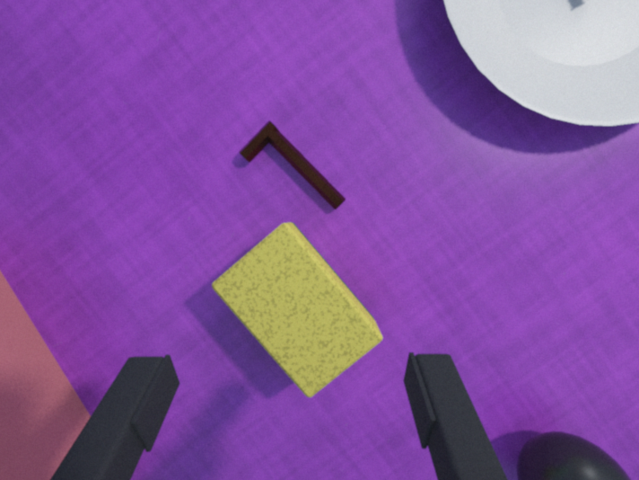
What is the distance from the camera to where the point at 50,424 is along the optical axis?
0.193 metres

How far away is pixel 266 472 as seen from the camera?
218 mm

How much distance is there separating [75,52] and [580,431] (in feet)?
1.377

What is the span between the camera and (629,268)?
7.93 inches

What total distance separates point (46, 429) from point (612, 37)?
0.421 m

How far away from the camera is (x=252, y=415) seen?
0.705 ft

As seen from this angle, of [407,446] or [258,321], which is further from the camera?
[407,446]

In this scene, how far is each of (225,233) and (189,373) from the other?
101mm

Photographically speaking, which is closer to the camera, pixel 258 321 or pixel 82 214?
pixel 258 321

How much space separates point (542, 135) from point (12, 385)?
14.22 inches

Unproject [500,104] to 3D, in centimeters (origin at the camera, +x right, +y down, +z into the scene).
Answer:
(11.5, -8.6, 19.6)

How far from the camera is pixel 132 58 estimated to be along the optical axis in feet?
0.654

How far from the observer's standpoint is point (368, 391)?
212 millimetres

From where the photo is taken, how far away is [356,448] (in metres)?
0.215

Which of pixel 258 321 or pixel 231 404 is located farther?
pixel 231 404

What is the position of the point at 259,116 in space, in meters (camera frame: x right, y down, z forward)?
(-0.039, -0.080, 0.200)

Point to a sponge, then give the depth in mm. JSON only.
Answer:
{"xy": [298, 308], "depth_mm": 173}

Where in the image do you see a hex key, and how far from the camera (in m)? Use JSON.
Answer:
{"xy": [293, 160], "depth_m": 0.193}

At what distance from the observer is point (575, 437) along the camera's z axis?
0.186m
